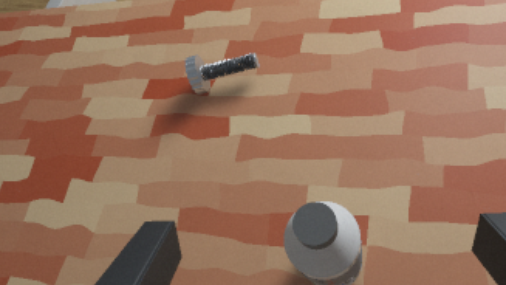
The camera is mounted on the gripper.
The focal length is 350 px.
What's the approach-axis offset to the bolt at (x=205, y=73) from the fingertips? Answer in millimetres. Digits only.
360
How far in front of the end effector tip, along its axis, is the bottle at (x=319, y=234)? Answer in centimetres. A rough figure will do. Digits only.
9
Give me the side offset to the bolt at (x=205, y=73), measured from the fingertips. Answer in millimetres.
121 to the left
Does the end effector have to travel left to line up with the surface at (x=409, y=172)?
No.
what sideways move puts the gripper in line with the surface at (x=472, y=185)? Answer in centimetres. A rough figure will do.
17 to the right
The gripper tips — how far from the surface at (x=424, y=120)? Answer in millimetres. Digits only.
315
